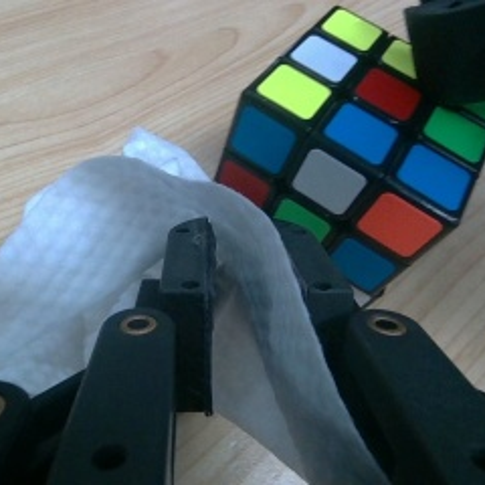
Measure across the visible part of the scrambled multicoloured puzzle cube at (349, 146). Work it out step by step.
True span ≈ 5.5 cm
Endpoints: (249, 87), (461, 213)
Apparent span = √((461 − 249)² + (213 − 87)²) = 247 px
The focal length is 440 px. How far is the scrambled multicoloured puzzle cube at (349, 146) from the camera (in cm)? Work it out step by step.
Distance = focal length × true span / apparent span = 440 × 5.5 / 247 = 9.8 cm
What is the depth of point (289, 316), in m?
0.07
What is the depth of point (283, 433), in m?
0.08
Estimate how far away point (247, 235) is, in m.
0.09
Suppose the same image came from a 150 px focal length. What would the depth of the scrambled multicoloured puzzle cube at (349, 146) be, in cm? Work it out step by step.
Distance = focal length × true span / apparent span = 150 × 5.5 / 247 = 3.3 cm
